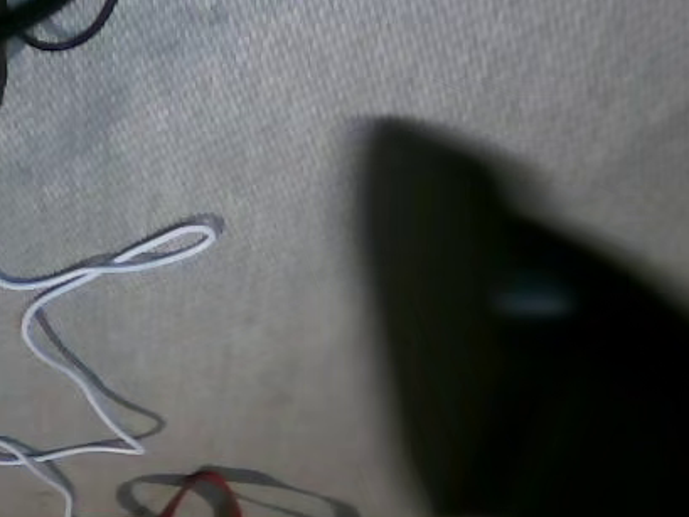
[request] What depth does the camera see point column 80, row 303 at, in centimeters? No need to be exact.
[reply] Approx. 81 centimeters.
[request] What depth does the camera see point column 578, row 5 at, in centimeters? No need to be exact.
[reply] Approx. 71 centimeters.
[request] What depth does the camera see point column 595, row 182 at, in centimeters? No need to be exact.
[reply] Approx. 84 centimeters.
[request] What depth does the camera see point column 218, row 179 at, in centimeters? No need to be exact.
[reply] Approx. 75 centimeters.
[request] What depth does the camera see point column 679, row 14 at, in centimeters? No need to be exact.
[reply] Approx. 74 centimeters.
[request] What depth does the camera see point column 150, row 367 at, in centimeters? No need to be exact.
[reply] Approx. 90 centimeters.
